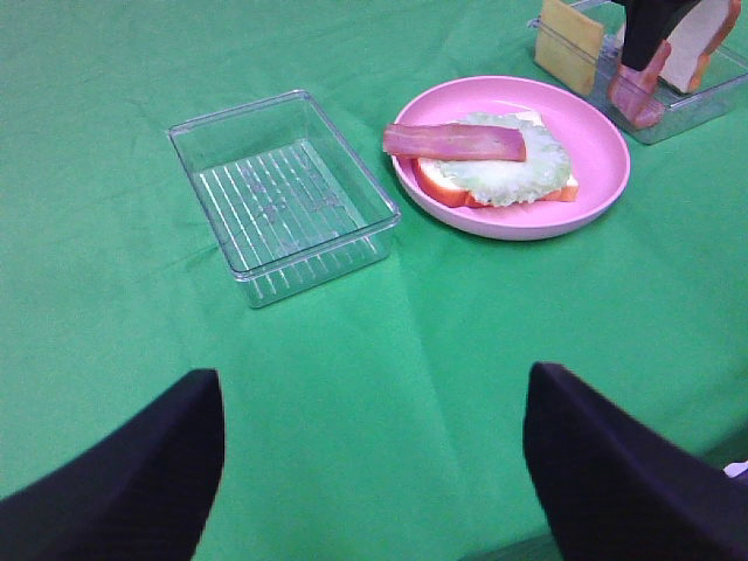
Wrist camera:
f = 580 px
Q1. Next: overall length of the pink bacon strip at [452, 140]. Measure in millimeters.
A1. approximately 124 millimeters

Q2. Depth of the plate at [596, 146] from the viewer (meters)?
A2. approximately 0.538 meters

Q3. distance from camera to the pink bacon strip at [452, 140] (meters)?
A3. approximately 0.510 meters

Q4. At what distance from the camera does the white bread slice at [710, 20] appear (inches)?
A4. approximately 22.4 inches

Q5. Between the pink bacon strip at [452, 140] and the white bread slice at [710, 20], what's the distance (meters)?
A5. approximately 0.295 meters

